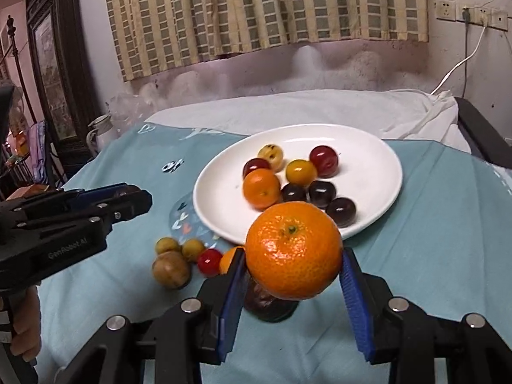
**For the plate located at column 370, row 171 to end up at the dimpled large orange located at column 293, row 247, does it shift right or left?**
left

**The dark fruit located at column 322, row 192 needs to end up where the dimpled large orange located at column 293, row 247 is; how far left/right, up/down and forward/back should it go by the camera's axes?**
left by 29 millimeters / down by 18 millimeters / back by 184 millimeters

**At a 20 millimeters opening, is the dimpled large orange located at column 293, row 247 too wide for the gripper fingers? True or false?**
true

